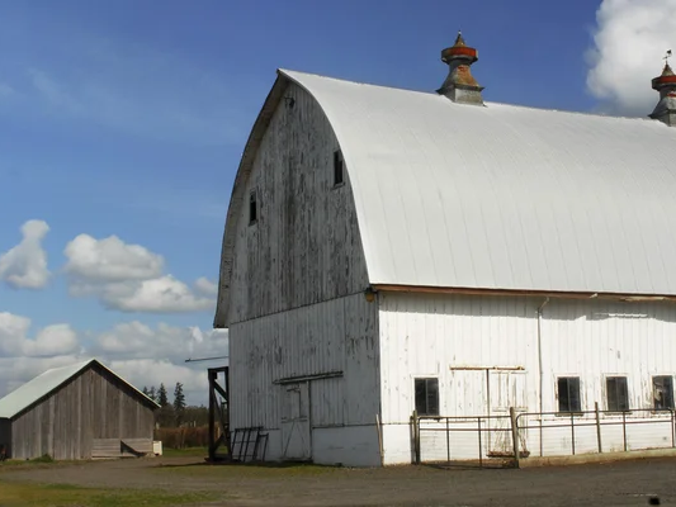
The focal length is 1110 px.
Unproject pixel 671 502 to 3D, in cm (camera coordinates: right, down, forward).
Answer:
(542, 405, 1811)

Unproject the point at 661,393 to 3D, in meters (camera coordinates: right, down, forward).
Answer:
(9.69, 4.20, 33.41)

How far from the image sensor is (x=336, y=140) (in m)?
31.1

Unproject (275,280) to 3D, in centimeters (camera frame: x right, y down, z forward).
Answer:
(-195, 86, 3493)

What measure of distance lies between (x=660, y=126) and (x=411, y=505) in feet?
91.8

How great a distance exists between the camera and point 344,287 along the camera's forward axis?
30.6 metres

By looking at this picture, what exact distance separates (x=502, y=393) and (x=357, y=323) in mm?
4550

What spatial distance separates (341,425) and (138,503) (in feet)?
36.1

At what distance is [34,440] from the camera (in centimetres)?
5151

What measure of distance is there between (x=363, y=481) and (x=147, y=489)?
185 inches

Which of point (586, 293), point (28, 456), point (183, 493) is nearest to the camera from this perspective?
point (183, 493)

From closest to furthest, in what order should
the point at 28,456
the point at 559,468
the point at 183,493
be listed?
the point at 183,493 < the point at 559,468 < the point at 28,456

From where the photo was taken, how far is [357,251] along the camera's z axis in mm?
29816

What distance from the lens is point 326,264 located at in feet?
104

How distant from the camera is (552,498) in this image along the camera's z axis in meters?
19.0

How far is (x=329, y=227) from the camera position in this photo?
31.5 metres

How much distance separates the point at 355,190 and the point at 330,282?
2.98 metres

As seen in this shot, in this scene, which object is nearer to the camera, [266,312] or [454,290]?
[454,290]

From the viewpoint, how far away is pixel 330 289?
1237 inches

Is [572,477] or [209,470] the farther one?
[209,470]

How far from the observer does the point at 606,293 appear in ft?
105

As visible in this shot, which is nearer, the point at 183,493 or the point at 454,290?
the point at 183,493

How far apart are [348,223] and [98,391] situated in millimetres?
27120
